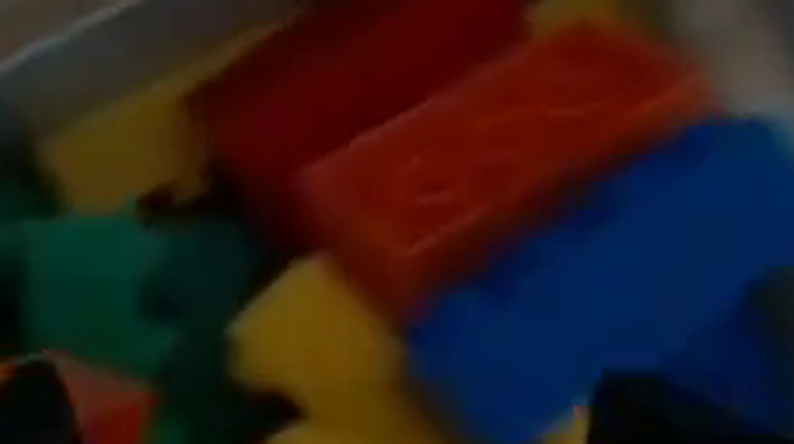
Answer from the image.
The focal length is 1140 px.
Prompt: Which 3D move takes the blue block located at (592, 298) to the orange brick located at (452, 176), stated as camera left/right, up/down and forward/back distances?
Response: 1.3 cm left; 1.8 cm up; 3.4 cm forward

Prompt: Assess: is the blue block located at (592, 298) narrow enough for a finger spread of 6 cm?
Response: yes

